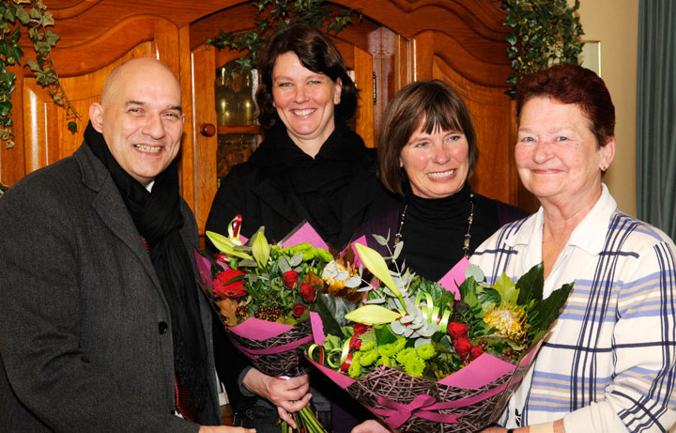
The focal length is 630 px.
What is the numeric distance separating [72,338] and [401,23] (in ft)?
7.38

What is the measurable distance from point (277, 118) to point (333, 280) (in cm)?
126

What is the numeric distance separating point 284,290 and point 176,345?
0.46 m

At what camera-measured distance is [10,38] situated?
93.0 inches

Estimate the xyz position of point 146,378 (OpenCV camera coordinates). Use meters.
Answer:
(-0.51, 0.43, 1.70)

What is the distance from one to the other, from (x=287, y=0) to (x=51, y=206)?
1.72m

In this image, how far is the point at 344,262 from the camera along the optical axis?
162 centimetres

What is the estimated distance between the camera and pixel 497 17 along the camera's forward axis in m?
3.37

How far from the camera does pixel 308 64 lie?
2393 millimetres

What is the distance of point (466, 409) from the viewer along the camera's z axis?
1.31 metres

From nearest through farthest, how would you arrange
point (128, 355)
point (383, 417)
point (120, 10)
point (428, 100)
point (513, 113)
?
1. point (383, 417)
2. point (128, 355)
3. point (428, 100)
4. point (120, 10)
5. point (513, 113)

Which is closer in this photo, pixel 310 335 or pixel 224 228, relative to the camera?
pixel 310 335

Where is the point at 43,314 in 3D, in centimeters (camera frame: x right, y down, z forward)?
(-71, 23, 152)

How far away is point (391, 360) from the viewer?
1.26 m

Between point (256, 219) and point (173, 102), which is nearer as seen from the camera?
point (173, 102)

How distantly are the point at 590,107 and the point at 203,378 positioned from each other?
53.0 inches

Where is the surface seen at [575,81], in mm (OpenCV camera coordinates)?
(600, -342, 1605)

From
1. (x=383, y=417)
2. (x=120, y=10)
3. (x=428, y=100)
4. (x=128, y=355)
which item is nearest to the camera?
(x=383, y=417)

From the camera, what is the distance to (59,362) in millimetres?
1517

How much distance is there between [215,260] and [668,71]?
119 inches

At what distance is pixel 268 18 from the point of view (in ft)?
9.70

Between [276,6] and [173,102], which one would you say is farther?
[276,6]

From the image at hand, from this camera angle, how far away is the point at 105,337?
1.65 meters
